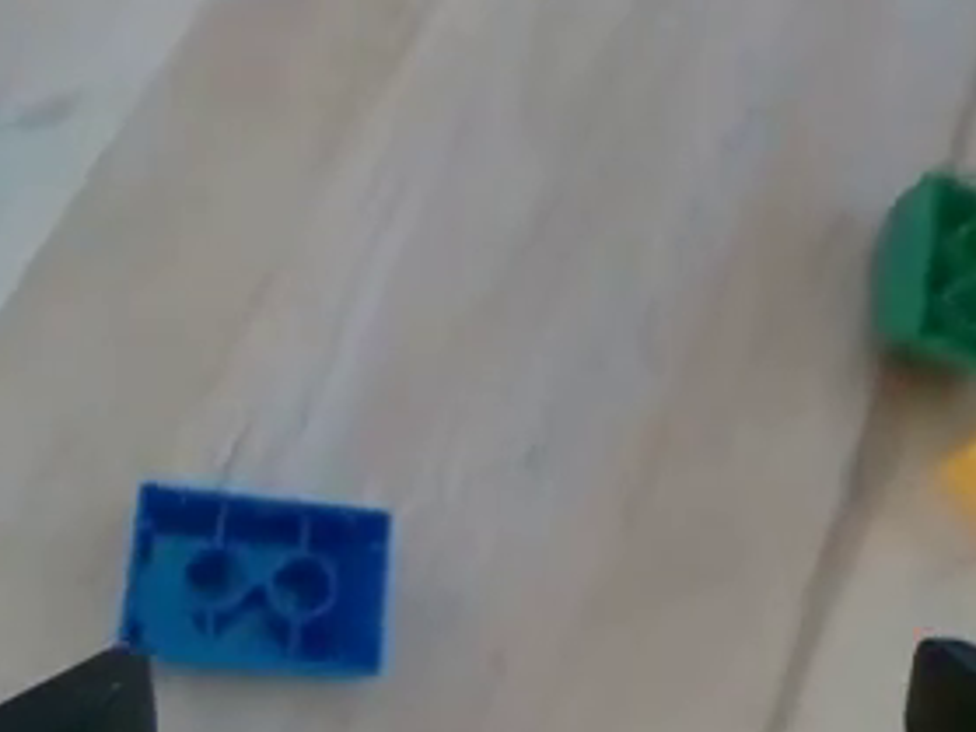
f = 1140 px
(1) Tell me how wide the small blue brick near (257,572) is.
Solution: 3 cm
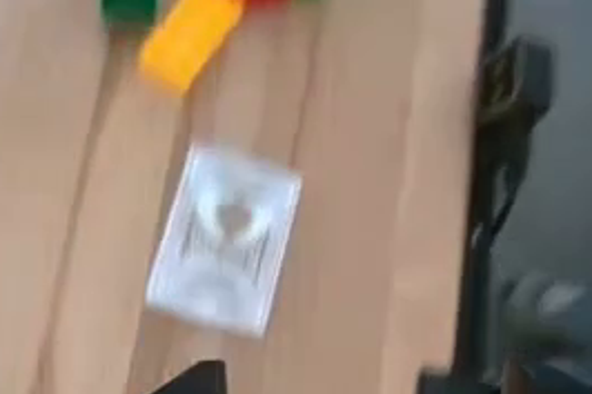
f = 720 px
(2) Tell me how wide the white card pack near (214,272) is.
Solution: 6 cm
